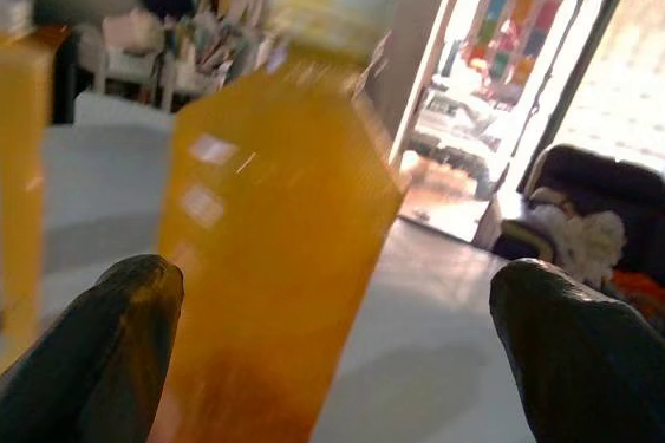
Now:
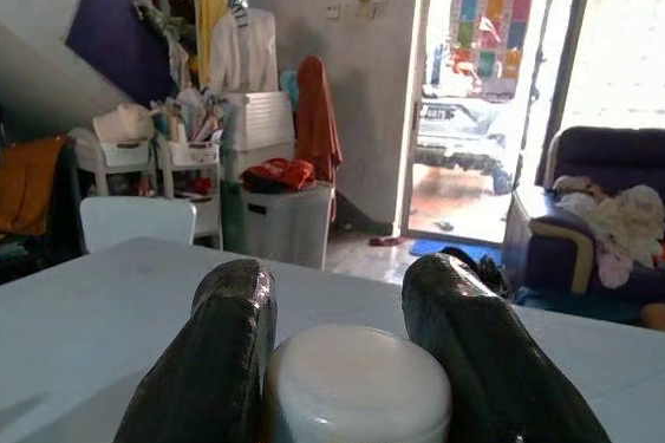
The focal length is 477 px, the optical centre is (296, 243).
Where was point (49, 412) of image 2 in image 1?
[53, 221]
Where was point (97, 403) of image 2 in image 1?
[98, 225]
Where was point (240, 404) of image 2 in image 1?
on the gripper
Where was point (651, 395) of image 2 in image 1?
hidden
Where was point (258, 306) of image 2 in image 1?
on the gripper
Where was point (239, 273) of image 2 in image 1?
on the gripper
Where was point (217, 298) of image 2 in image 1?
on the gripper
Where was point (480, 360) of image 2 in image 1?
on the gripper
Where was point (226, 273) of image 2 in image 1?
on the gripper
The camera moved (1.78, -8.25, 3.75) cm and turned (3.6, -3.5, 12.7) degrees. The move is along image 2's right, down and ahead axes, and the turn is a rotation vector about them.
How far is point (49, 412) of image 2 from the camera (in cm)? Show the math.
In image 1: (53, 221)
Lens distortion: small
Without the rotation = (53, 221) rotated by (-3.6, 3.5, -12.7) degrees = (92, 300)
Disparity in y = 300 − 412 = -112 px
Pixels from centre = 300 − 243 = 57 px
Depth = (focal length × move down − pixels from centre × move ahead) / disparity = (477 × (-8.25) − 57 × 3.75) / (-112) = (-3935.25 − 213.75) / (-112) = -4149 / (-112) = 37.0 cm
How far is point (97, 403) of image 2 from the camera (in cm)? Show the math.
In image 1: (98, 225)
Lens distortion: small
Without the rotation = (98, 225) rotated by (-3.6, 3.5, -12.7) degrees = (135, 295)
Disparity in y = 295 − 403 = -108 px
Pixels from centre = 295 − 243 = 52 px
Depth = (focal length × move down − pixels from centre × move ahead) / disparity = (477 × (-8.25) − 52 × 3.75) / (-108) = (-3935.25 − 195) / (-108) = -4130.25 / (-108) = 38.2 cm
